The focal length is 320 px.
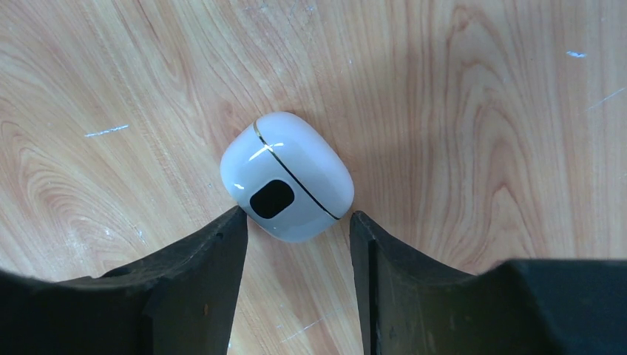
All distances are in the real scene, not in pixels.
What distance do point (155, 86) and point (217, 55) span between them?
31mm

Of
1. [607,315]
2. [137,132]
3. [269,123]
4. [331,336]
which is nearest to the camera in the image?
[607,315]

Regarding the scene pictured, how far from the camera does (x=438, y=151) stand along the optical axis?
138 millimetres

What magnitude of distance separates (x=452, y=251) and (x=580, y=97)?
83 mm

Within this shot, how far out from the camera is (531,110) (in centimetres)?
12.9

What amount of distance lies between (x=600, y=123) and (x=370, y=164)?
9.5cm

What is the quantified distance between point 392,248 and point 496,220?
0.083 metres

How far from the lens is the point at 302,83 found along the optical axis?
132 mm

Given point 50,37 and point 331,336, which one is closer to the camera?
point 50,37

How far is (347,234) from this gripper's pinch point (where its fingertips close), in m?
0.027

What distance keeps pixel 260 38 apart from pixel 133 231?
0.117 meters

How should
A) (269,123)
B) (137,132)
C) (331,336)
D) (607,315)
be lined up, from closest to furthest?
(607,315), (269,123), (137,132), (331,336)

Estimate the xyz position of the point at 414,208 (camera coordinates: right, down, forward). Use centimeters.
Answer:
(4.9, 1.6, 14.8)

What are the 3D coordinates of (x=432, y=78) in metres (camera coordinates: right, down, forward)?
(0.050, -0.040, 0.128)

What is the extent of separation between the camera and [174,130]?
14.4 centimetres

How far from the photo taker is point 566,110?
0.128 metres

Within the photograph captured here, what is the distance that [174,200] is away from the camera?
6.14 inches

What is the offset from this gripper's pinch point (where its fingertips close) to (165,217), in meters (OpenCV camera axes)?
(-0.067, 0.003, 0.010)

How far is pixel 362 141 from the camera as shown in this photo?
139 mm

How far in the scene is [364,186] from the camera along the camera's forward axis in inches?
5.75

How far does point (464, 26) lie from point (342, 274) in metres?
0.124

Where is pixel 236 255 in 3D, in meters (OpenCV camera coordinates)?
(-0.029, 0.031, 0.125)

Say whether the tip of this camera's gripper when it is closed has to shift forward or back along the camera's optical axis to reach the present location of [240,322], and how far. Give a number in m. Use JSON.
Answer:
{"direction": "forward", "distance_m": 0.030}

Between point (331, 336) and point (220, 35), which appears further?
point (331, 336)

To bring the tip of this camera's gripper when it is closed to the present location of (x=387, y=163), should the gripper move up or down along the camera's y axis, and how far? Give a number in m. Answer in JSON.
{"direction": "up", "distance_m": 0.023}

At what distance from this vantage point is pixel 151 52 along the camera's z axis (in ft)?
0.434

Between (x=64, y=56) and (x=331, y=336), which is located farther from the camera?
(x=331, y=336)
